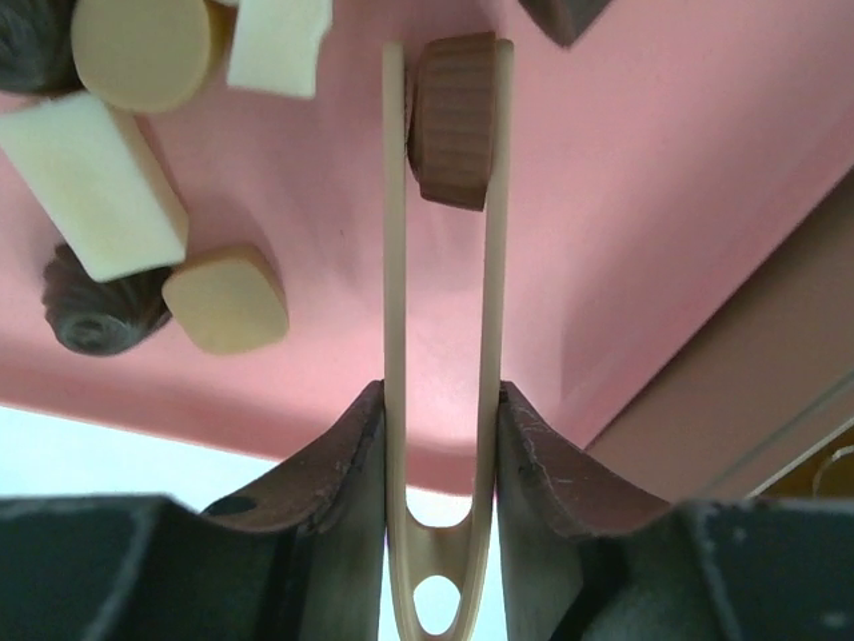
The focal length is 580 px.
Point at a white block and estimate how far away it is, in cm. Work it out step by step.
Location: (74, 146)
Opposite edges: (49, 215), (147, 147)
Apparent span = sqrt((147 - 49)**2 + (215 - 147)**2) = 119 px
True span ~ 2.3 cm
Distance = focal length * true span / apparent span = 580 * 2.3 / 119 = 11.2 cm
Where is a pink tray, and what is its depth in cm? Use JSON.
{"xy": [710, 107], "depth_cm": 13.9}
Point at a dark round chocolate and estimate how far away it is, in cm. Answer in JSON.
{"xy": [102, 314], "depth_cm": 12.9}
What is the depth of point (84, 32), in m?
0.10
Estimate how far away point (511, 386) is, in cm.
13.6
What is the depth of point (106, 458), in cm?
18.2
